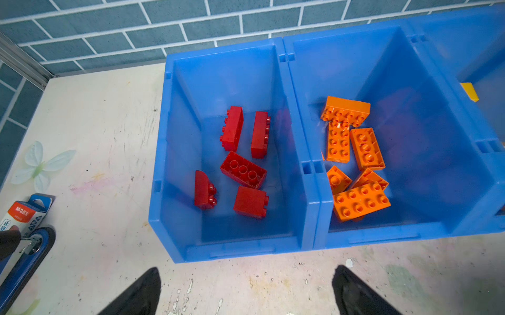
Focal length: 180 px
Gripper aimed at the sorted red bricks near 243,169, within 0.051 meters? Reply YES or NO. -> YES
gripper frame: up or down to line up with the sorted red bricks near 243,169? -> down
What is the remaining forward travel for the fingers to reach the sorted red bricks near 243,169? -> 0.173 meters
